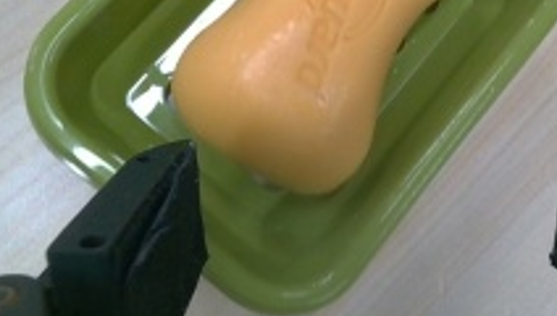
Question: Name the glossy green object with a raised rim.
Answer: A green tray or dish

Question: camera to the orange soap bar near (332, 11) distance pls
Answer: Approximately 130 millimeters.

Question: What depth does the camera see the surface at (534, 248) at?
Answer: That's 180 millimeters.

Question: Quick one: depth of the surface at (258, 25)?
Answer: 129 millimeters from the camera.

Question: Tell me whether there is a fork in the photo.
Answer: No, there is no fork in view.

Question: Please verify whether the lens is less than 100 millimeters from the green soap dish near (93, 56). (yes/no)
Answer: no

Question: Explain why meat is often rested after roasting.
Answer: Resting lets the juices settle back into the meat, so less runs out when it is cut.

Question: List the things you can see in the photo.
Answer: An orange bar that looks like soap, a glossy green tray, a pale wood-look surface and dark gripper parts are in view.

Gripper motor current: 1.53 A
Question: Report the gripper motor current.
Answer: 1.53 A

